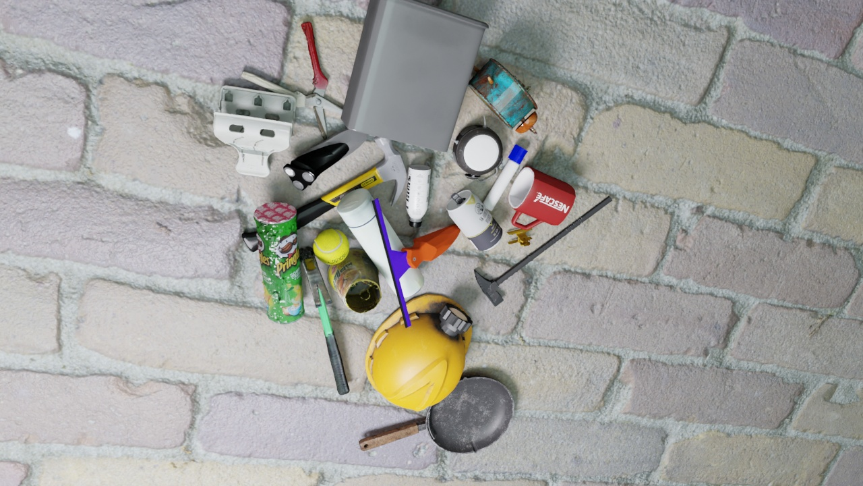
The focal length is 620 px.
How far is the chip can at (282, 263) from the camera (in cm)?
110.9
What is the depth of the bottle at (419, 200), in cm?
115.4
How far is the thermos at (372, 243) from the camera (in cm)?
114.2
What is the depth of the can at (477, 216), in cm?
118.4
